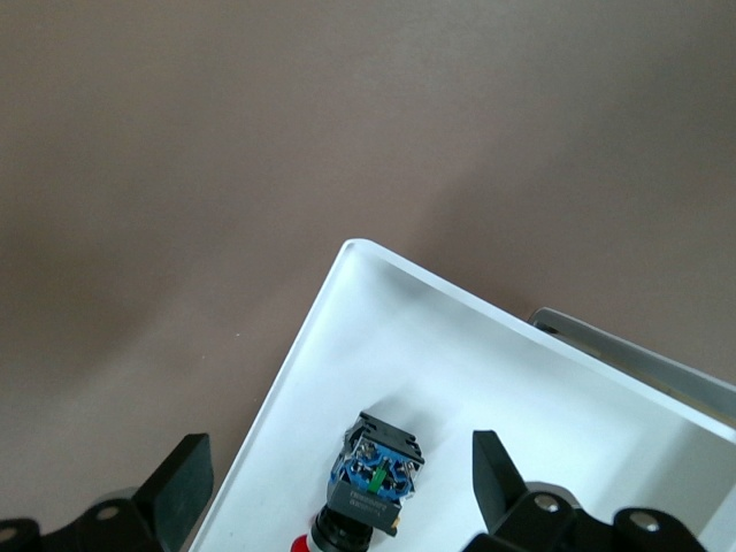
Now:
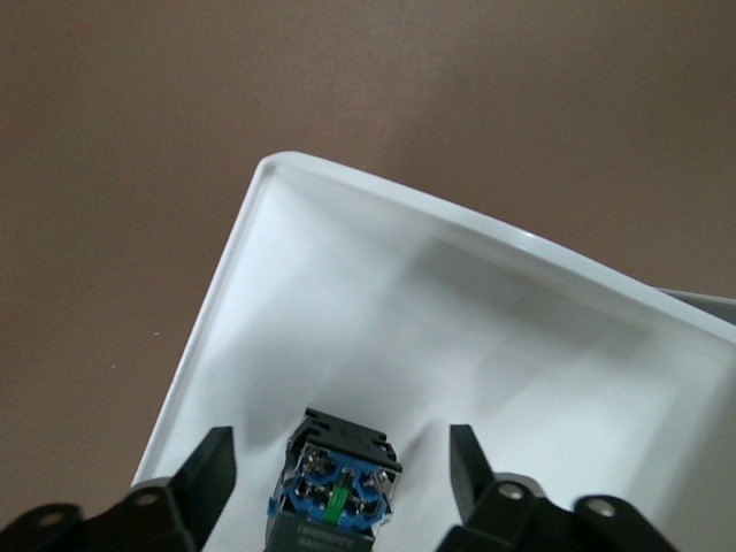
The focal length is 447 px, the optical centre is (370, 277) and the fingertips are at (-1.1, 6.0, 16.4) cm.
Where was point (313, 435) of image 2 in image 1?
[366, 432]
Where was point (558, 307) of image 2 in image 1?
[563, 365]
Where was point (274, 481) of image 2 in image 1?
[333, 458]
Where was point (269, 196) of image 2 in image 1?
[348, 262]
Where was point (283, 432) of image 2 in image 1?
[341, 425]
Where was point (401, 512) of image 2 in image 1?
[421, 491]
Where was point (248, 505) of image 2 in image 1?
[314, 473]
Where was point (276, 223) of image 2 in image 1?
[351, 283]
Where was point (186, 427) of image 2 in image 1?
[276, 417]
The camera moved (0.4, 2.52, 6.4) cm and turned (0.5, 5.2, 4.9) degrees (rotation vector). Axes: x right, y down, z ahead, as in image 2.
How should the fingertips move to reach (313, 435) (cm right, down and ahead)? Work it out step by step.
Same point in image 1: (366, 432)
Lens distortion: small
With the camera's turn undone = (366, 432) rotated by (-0.5, -5.2, -4.9) degrees = (339, 438)
Shift in x = 339 - 313 = 26 px
Pixels from centre = 339 - 370 = -31 px
Depth = (focal length · move right - pixels from centre · move ahead) / shift = (447 · 0.4 - (-31) · 6.4) / 26 = (178.8 - (-198.4)) / 26 = 377.2 / 26 = 14.5 cm
Right of the camera = (x - centre x) · depth / focal length = (313 - 370) · 14.5 / 447 = -1.8 cm
Down from the camera = (y - centre y) · depth / focal length = (435 - 277) · 14.5 / 447 = 5.1 cm
From the fingertips = (right, down, depth) - fingertips = (-1.8, 5.1, 14.5) - (-1.1, 6.0, 16.4) = (-0.7, -0.9, -1.9) cm
Is that point where the fingertips would close? maybe
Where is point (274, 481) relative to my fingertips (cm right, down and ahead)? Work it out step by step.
Same point in image 1: (333, 458)
Lens distortion: small
With the camera's turn undone = (333, 458) rotated by (-0.5, -5.2, -4.9) degrees = (308, 469)
Shift in x = 308 - 274 = 34 px
Pixels from centre = 308 - 370 = -62 px
Depth = (focal length · move right - pixels from centre · move ahead) / shift = (447 · 0.4 - (-62) · 6.4) / 34 = (178.8 - (-396.8)) / 34 = 575.6 / 34 = 16.9 cm
Right of the camera = (x - centre x) · depth / focal length = (274 - 370) · 16.9 / 447 = -3.6 cm
Down from the camera = (y - centre y) · depth / focal length = (481 - 277) · 16.9 / 447 = 7.7 cm
From the fingertips = (right, down, depth) - fingertips = (-3.6, 7.7, 16.9) - (-1.1, 6.0, 16.4) = (-2.5, 1.7, 0.5) cm
Is that point where the fingertips would close? no
